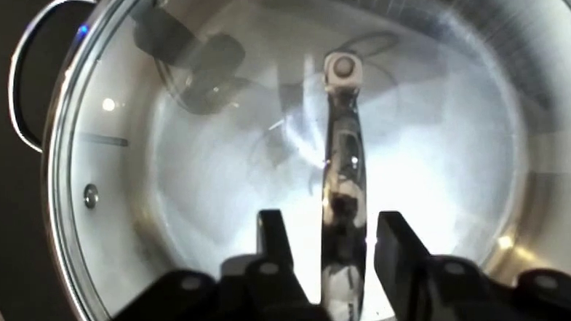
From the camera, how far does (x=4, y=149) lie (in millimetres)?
348

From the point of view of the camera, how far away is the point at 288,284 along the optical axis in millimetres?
120

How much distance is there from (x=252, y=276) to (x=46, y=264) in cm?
28.8

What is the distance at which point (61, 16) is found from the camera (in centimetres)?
33.4

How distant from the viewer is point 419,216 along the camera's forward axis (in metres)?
0.293

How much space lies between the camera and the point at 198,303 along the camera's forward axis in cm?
11.1

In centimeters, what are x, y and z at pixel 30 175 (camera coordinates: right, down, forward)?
(-17.4, 1.0, 35.0)

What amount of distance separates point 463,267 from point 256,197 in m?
0.180

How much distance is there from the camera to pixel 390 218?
16.2 centimetres

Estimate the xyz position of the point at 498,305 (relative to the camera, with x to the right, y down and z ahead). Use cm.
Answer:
(4.1, 2.8, 10.7)

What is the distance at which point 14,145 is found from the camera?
0.348 m

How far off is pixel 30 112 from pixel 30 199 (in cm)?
5.9

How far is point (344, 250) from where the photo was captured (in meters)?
0.165

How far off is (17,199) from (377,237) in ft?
0.926

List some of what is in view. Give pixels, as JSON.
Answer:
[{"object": "lid", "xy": [233, 175]}, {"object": "arched metal handle", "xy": [342, 124]}]
